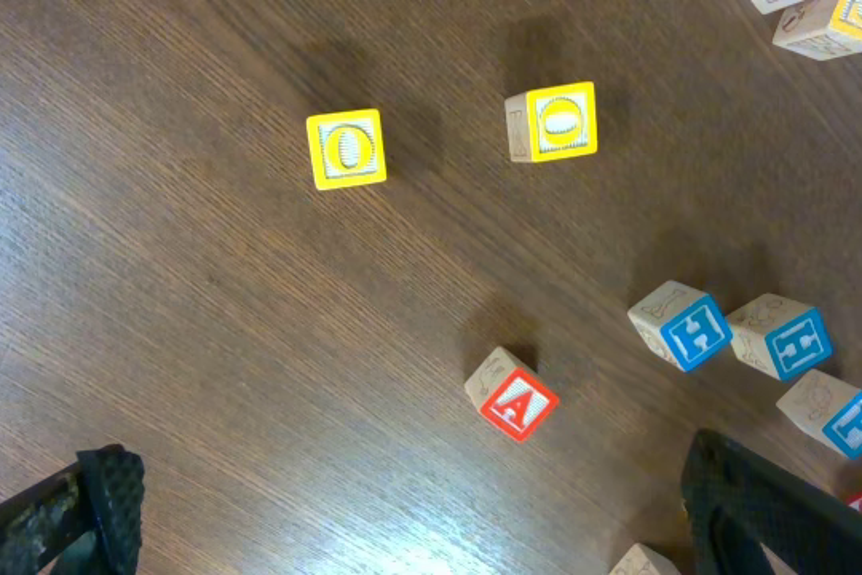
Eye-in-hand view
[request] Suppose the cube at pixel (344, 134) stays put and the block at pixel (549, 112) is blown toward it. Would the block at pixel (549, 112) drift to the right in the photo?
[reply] no
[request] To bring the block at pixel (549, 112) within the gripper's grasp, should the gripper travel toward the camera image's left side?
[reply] no
